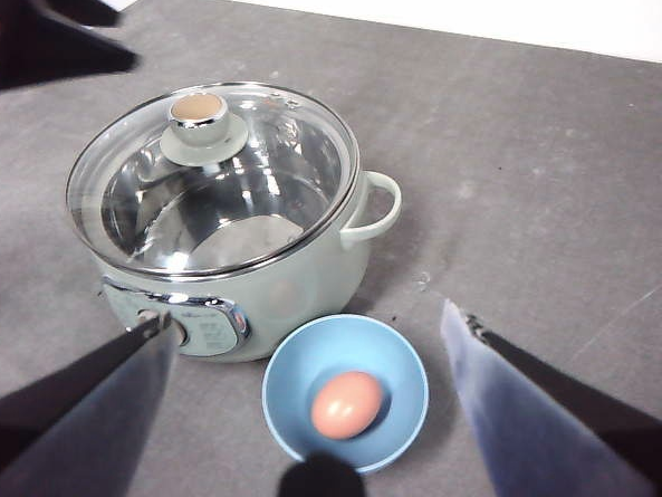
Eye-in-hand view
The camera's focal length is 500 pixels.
How far are the fingers' ends from the egg? Round it. Tell me briefly.
Answer:
0.26 meters from the fingertips.
I'd like to know the vertical offset, gripper frame, from my fingers' line to the blue bowl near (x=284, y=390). Round it. Tell me briefly.
Answer:
Target offset 0.19 meters down.
To get my fingers lined up with the blue bowl, which way and how far do I move sideways? Round it. Tell me briefly.
Answer:
Best guess: 0.02 meters left.
how far left-right is the lid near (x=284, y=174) relative to the hand
Round it. Tell me briefly.
Answer:
Around 0.03 meters left.
Can you tell me the distance from the gripper's fingers to the pot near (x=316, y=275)? Round it. Tell me briefly.
Answer:
Around 0.25 meters, I'd say.
What distance along the pointing axis separates the jaws from the blue bowl? Round it. Tell me briefly.
Answer:
About 0.21 meters, forward only.
